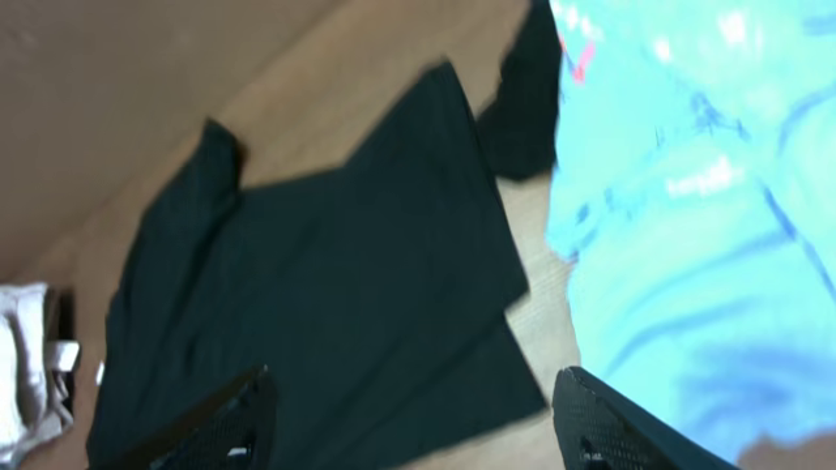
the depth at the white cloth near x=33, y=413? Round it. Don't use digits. fifty-seven centimetres
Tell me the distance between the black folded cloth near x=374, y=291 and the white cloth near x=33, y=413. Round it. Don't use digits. fifty-one centimetres
